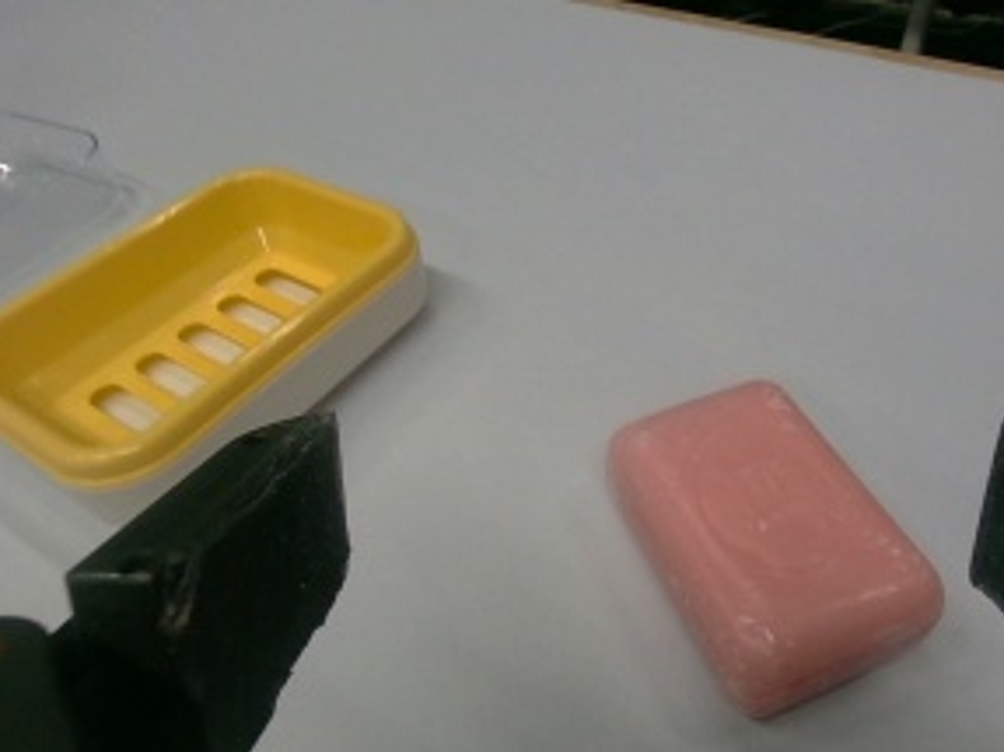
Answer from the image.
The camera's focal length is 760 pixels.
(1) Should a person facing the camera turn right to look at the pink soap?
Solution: no
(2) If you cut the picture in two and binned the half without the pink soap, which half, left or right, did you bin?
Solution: left
